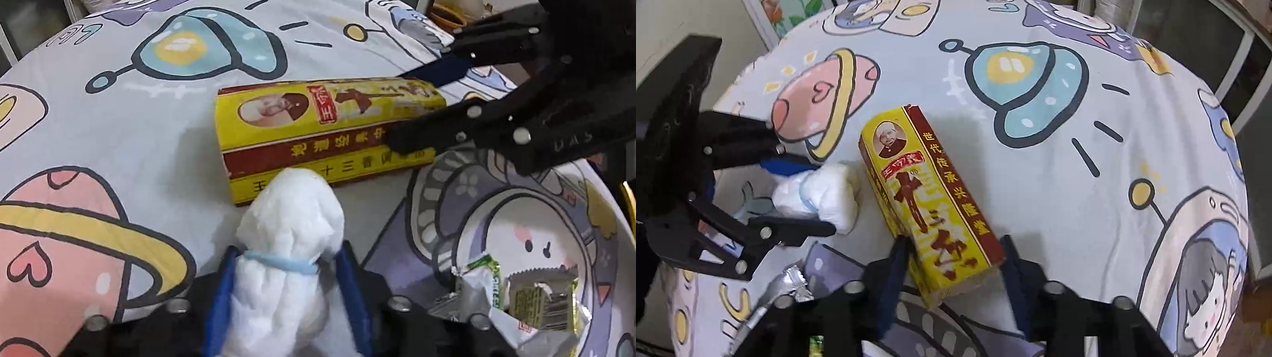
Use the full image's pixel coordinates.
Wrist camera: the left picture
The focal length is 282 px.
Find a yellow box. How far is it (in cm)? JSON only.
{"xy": [324, 123], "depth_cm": 12.5}
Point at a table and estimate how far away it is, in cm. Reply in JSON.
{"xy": [106, 127], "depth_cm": 16.2}
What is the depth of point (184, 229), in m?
0.130
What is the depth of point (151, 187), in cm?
14.1
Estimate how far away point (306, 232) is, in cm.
10.1
